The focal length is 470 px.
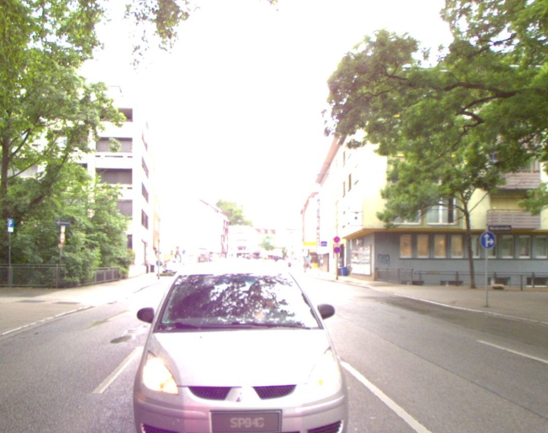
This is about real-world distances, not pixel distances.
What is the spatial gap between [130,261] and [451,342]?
32488 millimetres

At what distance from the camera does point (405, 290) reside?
989 inches

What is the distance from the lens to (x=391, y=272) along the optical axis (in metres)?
35.6

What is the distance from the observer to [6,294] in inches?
758

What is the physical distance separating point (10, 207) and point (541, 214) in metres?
35.1

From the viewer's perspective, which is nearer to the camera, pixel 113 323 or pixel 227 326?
pixel 227 326

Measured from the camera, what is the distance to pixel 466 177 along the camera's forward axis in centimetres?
2372

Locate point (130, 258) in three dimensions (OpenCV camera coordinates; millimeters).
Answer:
(-12397, 3543, 38337)

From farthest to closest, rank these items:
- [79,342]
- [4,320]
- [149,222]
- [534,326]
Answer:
[149,222] > [534,326] > [4,320] > [79,342]

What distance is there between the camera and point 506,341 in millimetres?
10368

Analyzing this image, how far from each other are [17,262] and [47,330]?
16369 mm

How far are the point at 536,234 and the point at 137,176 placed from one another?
34452mm

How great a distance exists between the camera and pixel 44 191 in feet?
77.6

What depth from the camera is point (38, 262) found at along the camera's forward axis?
2263 centimetres

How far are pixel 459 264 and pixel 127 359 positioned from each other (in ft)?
108

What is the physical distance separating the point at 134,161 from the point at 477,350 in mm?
41507

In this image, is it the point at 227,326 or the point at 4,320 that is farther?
the point at 4,320

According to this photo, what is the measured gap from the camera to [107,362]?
7.46 metres

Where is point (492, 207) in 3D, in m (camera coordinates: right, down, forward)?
(15.51, -0.42, 36.18)

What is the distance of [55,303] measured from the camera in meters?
16.7

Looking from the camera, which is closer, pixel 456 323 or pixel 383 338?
pixel 383 338

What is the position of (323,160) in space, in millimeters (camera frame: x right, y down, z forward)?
(6471, -7532, 68013)

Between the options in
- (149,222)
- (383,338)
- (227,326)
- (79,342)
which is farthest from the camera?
(149,222)
